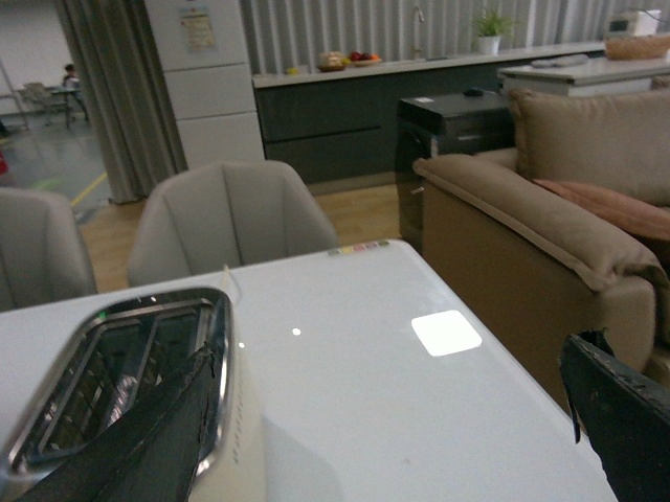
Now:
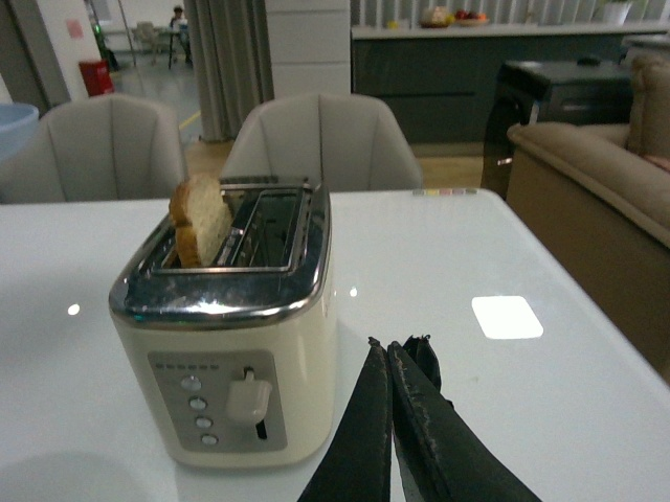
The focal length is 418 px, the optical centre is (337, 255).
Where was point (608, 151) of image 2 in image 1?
[502, 178]
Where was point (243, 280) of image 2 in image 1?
hidden
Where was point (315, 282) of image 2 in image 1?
[216, 438]
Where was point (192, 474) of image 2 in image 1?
out of view
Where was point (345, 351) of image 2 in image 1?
[276, 455]
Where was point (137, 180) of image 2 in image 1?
[34, 277]
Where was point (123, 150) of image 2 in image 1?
[12, 247]
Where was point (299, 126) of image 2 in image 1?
[206, 197]
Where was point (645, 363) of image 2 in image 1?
[557, 408]
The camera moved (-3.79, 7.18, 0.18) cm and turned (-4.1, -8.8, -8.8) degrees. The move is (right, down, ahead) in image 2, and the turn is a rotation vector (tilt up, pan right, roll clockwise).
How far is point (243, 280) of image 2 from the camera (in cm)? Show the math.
Match in image 1: hidden, so can't triangulate
Depth by eye ≈ 28.7 cm
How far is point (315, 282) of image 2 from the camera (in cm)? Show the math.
Match in image 1: (216, 438)
Lens distortion: small
Without the rotation = (216, 438) rotated by (4.1, 8.8, 8.8) degrees = (263, 383)
Parallax in y = 383 - 282 = 101 px
Pixels from centre = 383 - 255 = 128 px
Depth = (focal length · move down - pixels from centre · move ahead) / parallax = (418 · 7.18 - 128 · 0.18) / 101 = (3001.24 - 23.04) / 101 = 2978.2 / 101 = 29.5 cm
